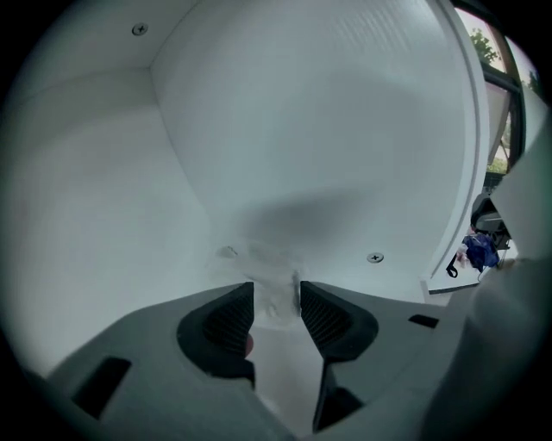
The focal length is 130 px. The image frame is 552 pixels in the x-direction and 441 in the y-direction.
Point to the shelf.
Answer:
(103, 215)

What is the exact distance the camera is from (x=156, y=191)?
0.398ft
